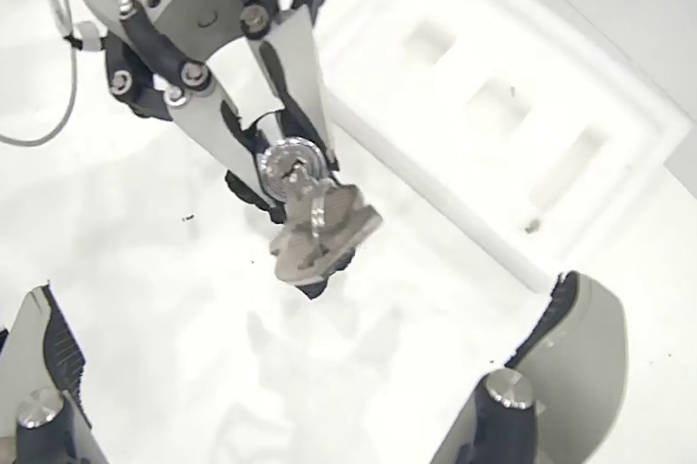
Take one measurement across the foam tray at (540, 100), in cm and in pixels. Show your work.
Real size: about 21.1 cm
Edge pixels: (419, 187), (559, 20)
Size in the image = sqrt((559 - 419)^2 + (187 - 20)^2) = 218 px
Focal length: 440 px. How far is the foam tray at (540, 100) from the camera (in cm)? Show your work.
Distance = focal length * real size / size in the image = 440 * 21.1 / 218 = 42.6 cm
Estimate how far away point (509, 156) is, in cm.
39.5
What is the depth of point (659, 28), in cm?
104.8
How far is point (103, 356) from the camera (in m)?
0.416
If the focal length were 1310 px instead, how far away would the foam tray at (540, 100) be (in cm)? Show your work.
Distance = focal length * real size / size in the image = 1310 * 21.1 / 218 = 126.8 cm
